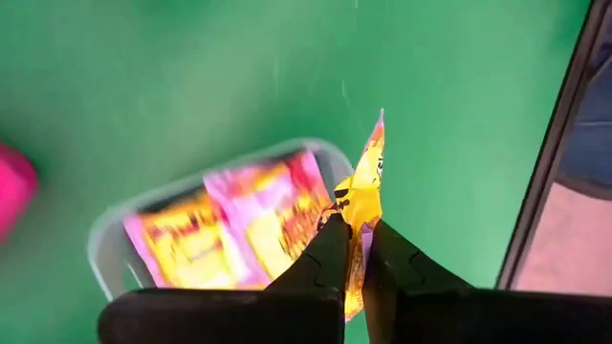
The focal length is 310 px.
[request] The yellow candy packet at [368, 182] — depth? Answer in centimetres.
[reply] 9.0 centimetres
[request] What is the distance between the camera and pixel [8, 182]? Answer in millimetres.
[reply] 189 millimetres
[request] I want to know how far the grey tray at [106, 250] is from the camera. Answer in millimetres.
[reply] 230 millimetres
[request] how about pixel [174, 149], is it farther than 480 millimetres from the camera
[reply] no
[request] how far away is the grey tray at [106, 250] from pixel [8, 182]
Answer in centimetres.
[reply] 7.4 centimetres
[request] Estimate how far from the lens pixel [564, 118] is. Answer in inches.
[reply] 10.3 inches
